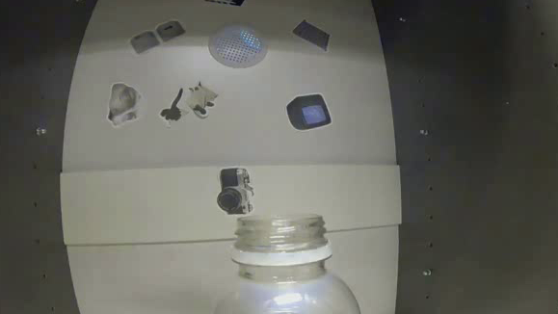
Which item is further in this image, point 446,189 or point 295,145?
point 295,145

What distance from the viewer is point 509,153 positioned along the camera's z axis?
0.193 metres

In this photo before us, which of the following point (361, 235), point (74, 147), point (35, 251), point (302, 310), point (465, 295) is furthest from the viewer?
point (361, 235)

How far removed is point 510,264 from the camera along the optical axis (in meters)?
0.176

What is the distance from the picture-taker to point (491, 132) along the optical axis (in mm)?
212

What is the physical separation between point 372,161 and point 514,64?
19.5 cm

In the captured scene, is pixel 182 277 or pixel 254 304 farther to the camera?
pixel 182 277

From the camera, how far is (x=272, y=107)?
0.317 metres

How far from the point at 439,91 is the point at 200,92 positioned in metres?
0.238

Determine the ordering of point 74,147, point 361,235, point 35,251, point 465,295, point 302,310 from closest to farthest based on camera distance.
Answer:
point 302,310 → point 35,251 → point 465,295 → point 74,147 → point 361,235

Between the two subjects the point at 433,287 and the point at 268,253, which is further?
the point at 433,287

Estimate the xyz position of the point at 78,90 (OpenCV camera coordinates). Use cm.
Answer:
(-20.5, -8.8, 26.6)

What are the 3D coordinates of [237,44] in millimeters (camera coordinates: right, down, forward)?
(-46, -145, 324)

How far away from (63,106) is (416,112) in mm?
365

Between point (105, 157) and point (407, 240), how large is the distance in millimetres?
329

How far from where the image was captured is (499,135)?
0.204 metres

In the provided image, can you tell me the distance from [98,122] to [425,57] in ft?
1.124

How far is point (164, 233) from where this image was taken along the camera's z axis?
25.6 cm

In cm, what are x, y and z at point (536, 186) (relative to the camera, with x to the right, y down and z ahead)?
(18.5, 1.4, 16.5)

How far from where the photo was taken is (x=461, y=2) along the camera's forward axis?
229 millimetres

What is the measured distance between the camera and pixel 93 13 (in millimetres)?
284

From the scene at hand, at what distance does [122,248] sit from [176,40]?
249 millimetres

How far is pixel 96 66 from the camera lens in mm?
277
